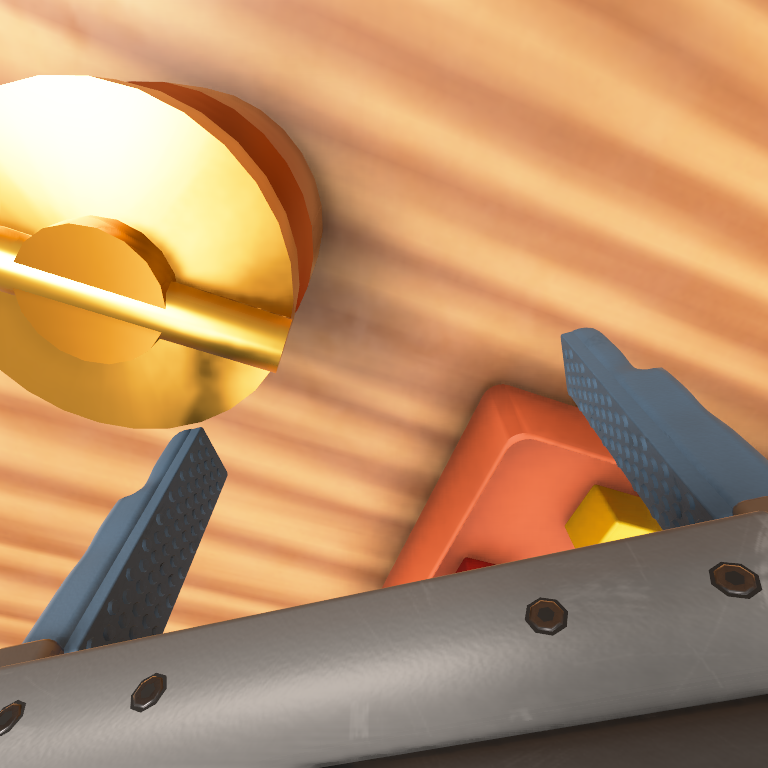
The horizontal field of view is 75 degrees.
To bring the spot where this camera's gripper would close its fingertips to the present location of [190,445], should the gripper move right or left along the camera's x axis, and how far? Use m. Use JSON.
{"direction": "left", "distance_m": 0.056}

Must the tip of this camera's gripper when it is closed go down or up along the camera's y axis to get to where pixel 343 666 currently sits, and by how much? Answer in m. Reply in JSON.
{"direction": "down", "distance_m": 0.026}

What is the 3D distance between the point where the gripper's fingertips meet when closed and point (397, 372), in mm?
104

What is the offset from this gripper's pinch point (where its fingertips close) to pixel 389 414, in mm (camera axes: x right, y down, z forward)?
(3, 9, 115)

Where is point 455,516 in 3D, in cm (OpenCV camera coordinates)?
(3.5, 6.6, 24.8)

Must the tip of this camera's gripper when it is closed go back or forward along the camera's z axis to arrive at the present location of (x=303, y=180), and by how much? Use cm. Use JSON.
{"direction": "forward", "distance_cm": 3.0}

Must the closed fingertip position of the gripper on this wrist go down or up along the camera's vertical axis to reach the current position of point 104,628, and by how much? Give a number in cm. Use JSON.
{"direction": "down", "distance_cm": 4.0}

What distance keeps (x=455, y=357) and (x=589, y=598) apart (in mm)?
201

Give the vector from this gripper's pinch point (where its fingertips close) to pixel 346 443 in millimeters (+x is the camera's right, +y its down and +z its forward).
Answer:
(-20, 25, 124)

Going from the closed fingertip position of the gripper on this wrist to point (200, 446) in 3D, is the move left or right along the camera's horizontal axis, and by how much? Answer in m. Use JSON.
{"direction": "left", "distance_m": 0.055}

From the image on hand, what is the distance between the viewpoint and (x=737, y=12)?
0.19m

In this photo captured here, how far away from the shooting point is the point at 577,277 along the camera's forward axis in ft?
0.78

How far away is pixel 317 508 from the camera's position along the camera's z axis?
300mm

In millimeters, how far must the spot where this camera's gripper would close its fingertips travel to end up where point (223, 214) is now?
70

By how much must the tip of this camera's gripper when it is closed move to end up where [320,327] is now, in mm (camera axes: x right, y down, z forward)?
(-30, -35, 90)

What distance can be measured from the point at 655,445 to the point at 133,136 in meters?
0.13

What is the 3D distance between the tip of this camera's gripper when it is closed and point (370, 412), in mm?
115

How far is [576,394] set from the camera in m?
0.14

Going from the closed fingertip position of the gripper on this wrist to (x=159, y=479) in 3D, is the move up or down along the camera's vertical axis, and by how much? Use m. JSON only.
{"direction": "down", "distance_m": 0.018}

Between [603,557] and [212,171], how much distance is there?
0.387 feet
